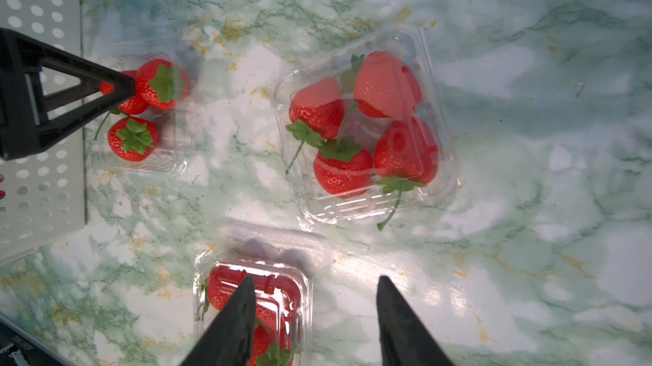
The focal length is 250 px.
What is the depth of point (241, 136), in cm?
22.5
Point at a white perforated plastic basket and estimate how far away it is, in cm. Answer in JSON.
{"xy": [40, 214], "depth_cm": 25.3}
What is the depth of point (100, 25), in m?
0.272
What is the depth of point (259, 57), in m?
0.212
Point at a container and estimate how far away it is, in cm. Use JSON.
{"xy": [367, 88], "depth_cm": 15.3}
